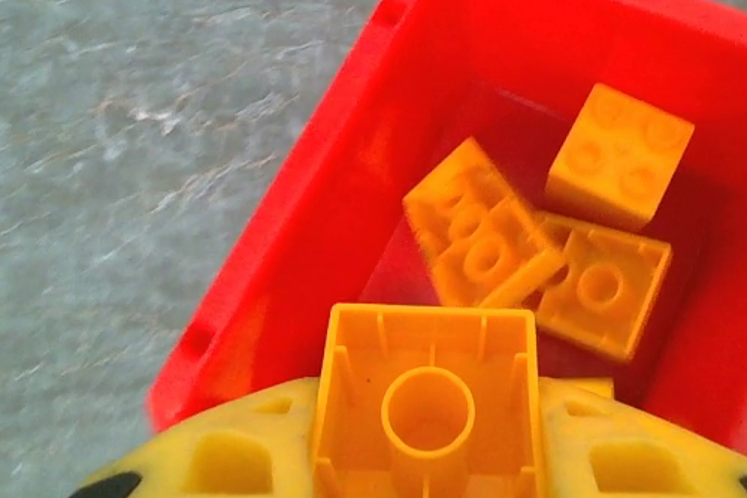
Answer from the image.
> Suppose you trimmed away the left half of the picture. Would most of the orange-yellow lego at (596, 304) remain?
yes
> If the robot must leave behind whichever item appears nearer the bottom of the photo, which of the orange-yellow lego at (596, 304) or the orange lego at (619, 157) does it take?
the orange lego
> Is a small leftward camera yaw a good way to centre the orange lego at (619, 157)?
no
